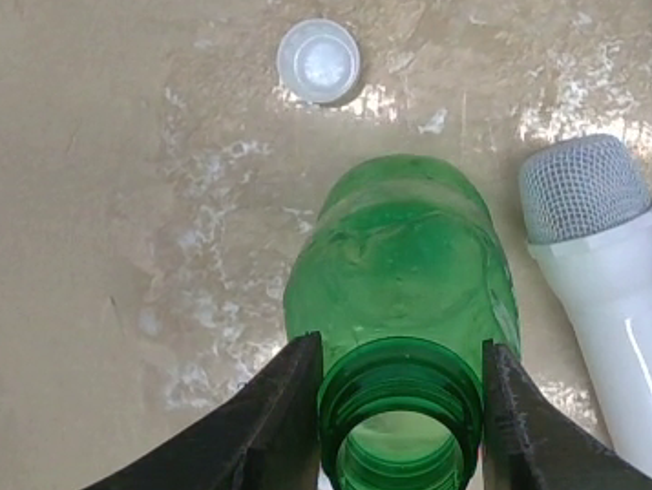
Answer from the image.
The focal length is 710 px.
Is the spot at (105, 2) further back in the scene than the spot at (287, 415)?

Yes

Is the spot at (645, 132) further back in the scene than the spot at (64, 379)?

No

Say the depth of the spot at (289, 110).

288 mm or so.

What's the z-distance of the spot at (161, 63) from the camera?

Depth: 295 mm.

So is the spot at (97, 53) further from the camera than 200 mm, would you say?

Yes

